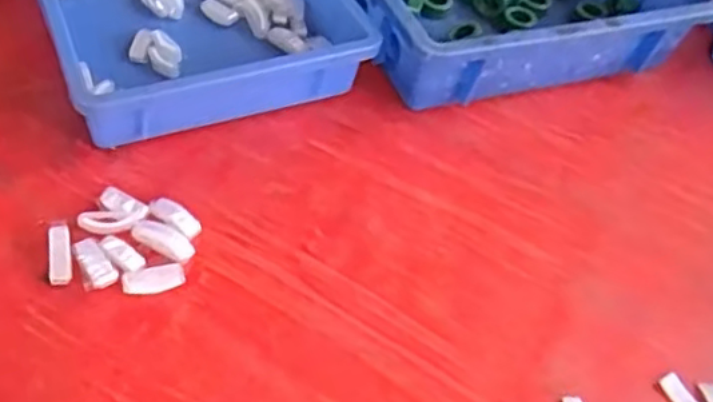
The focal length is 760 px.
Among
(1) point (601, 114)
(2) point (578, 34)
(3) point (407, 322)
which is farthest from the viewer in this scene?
(1) point (601, 114)

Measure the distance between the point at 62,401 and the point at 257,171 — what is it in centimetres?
21.7

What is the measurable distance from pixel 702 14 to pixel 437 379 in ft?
1.303

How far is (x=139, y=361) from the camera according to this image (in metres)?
0.455

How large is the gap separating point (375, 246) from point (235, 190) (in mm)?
107

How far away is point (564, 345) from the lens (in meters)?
0.531

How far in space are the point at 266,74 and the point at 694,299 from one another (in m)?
0.331

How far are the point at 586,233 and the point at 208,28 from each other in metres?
0.348

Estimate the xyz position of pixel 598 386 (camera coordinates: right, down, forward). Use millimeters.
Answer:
(143, 112, 516)

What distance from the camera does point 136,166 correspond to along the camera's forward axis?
0.543m

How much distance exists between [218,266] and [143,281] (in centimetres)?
5.3

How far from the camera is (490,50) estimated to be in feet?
1.961

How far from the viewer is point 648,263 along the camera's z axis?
0.590m

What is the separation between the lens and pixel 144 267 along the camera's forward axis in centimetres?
48.4

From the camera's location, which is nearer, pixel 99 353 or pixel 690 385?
pixel 99 353

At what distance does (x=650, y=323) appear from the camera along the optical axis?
1.827ft

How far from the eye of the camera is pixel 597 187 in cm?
63.3

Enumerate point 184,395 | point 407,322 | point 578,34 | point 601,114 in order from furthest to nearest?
1. point 601,114
2. point 578,34
3. point 407,322
4. point 184,395

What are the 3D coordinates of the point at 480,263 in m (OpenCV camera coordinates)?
(0.082, 0.042, 0.561)

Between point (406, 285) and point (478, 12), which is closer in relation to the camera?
point (406, 285)

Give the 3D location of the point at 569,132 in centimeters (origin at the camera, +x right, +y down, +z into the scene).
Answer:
(17.1, -5.8, 66.8)

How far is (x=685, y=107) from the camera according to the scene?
72.3 centimetres

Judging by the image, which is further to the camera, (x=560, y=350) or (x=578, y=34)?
(x=578, y=34)
